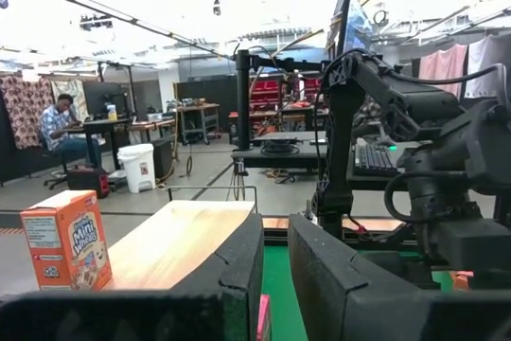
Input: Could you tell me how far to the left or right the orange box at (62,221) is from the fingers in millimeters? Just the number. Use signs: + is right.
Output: -206
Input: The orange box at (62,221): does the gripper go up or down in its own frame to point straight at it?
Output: down
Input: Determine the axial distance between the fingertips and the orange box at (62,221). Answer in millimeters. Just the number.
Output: 188
